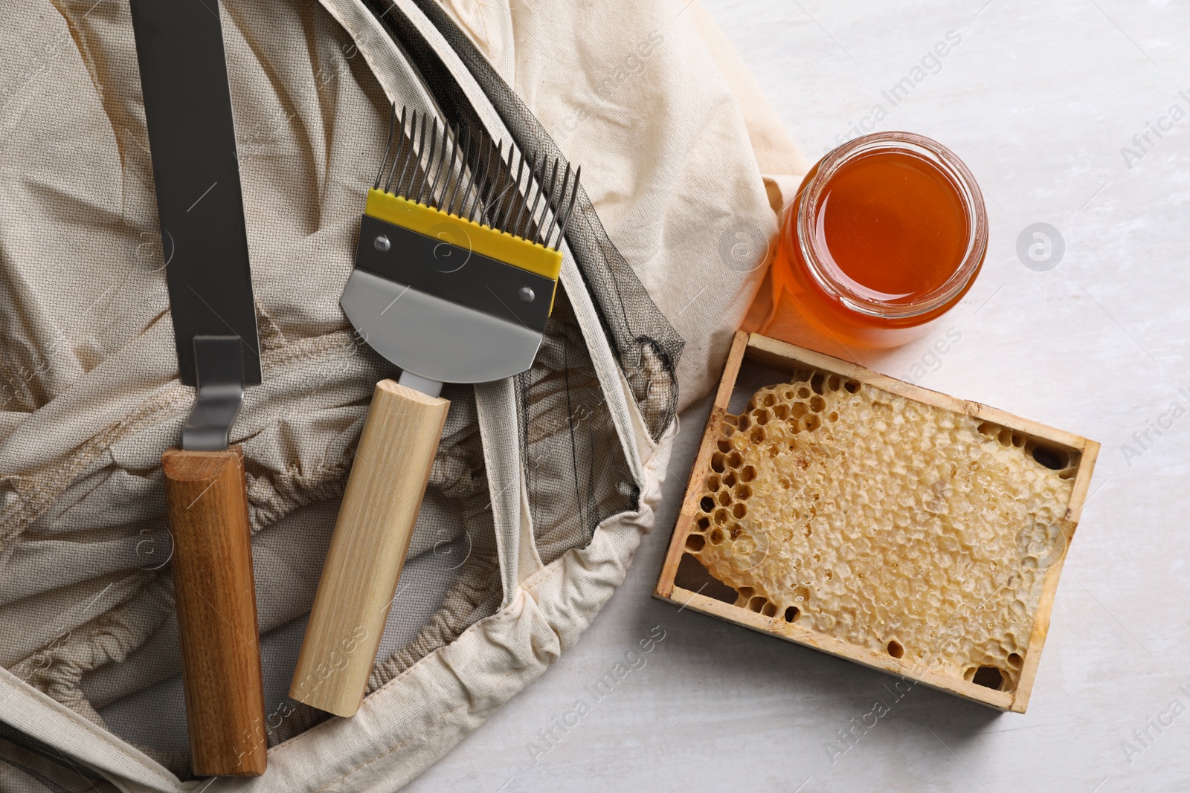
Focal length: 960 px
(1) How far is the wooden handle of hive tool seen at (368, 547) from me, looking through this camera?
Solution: The depth is 325 mm.
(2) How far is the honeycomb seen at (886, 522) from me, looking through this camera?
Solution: The depth is 360 mm.
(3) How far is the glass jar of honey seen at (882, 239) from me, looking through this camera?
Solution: The depth is 355 mm.
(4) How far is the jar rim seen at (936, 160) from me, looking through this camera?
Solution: The depth is 358 mm.
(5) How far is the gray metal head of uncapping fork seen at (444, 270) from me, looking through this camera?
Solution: The depth is 325 mm.
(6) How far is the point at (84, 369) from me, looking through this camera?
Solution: The depth is 334 mm.
